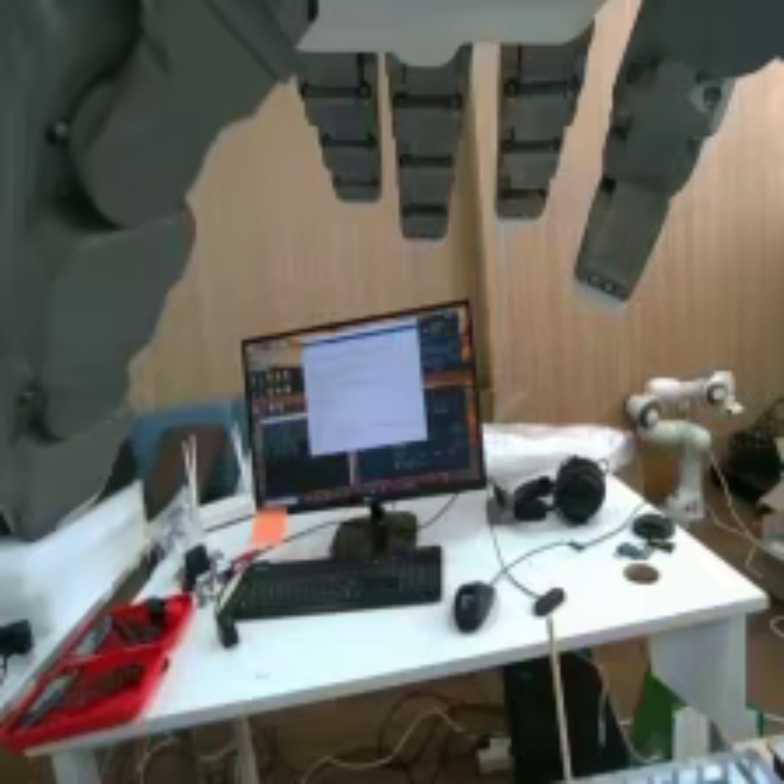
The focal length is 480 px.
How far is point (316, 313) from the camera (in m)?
2.60
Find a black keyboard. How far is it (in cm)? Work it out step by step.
Position in the image: (264, 589)
Edge pixels: (230, 595), (439, 574)
Apparent size = √((439 - 230)² + (595 - 574)²) = 210 px
Actual size ≈ 39.7 cm
Distance from the camera = focal length × actual size / apparent size = 480 × 39.7 / 210 = 90.7 cm
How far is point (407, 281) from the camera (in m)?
2.62
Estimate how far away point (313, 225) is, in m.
2.54
